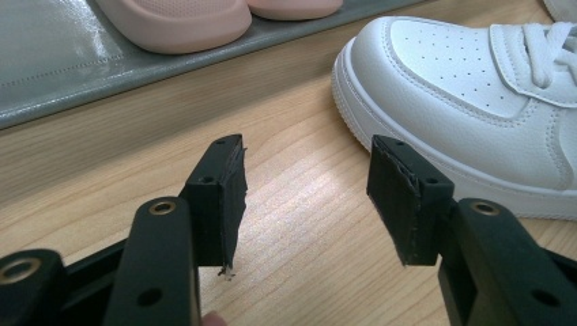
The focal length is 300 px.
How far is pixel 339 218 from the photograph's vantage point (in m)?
0.158

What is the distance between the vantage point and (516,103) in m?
0.147

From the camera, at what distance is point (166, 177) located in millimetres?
152

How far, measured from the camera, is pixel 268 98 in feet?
0.639

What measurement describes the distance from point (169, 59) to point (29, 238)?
12.2 cm

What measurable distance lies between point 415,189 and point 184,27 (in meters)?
0.159

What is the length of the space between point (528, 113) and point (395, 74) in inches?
2.69

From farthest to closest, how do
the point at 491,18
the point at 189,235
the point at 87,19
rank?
the point at 491,18
the point at 87,19
the point at 189,235

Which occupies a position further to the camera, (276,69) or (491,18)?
(491,18)

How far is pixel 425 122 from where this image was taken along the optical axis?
5.96 inches

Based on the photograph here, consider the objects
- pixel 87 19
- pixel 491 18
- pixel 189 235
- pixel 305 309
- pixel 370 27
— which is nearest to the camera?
pixel 189 235

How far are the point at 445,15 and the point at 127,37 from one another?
0.974 ft

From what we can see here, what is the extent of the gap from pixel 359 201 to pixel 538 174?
0.090m

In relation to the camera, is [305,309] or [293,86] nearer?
[305,309]

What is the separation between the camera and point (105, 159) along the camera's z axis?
15.2cm

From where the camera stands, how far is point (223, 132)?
17.4 centimetres

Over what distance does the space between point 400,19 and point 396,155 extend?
120 millimetres

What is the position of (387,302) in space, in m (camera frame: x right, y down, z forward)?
(0.047, 0.066, 0.139)

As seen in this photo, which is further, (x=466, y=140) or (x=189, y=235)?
(x=466, y=140)

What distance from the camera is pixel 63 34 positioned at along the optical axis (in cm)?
18.6

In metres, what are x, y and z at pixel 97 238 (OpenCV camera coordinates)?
(-0.085, 0.034, 0.131)

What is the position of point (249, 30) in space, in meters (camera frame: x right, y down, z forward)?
(-0.027, -0.096, 0.214)

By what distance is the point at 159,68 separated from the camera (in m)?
0.183
